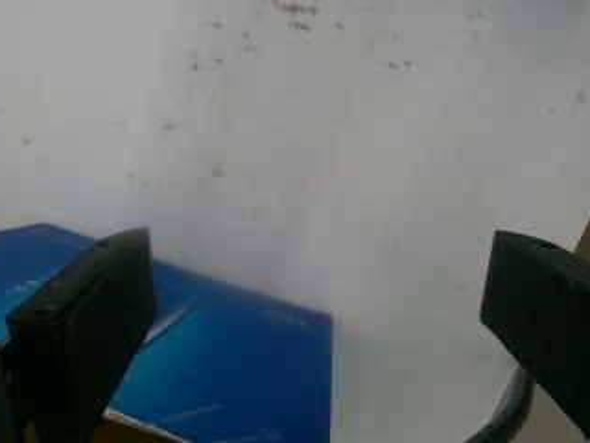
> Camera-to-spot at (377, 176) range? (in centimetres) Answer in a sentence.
That's 28.5 centimeters.
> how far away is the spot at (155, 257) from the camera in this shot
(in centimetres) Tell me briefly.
Maybe 31.1 centimeters.
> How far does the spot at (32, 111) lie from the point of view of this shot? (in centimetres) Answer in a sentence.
The spot at (32, 111) sits about 30.1 centimeters away.
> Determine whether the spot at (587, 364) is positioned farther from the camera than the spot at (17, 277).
No.
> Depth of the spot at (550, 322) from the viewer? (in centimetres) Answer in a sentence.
The spot at (550, 322) sits about 7.5 centimeters away.
